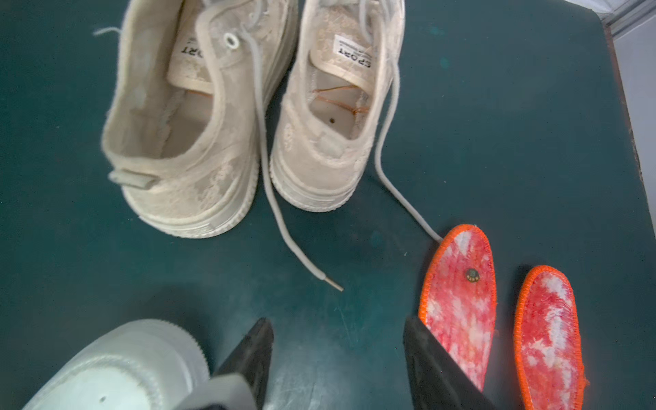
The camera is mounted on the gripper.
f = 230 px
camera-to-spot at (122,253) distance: 0.176 m
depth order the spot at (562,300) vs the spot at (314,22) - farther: The spot at (562,300)
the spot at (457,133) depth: 0.269 m
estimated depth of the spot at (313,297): 0.198 m
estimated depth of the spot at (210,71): 0.136 m
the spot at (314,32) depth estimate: 0.177 m
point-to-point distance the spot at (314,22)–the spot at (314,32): 0.006 m
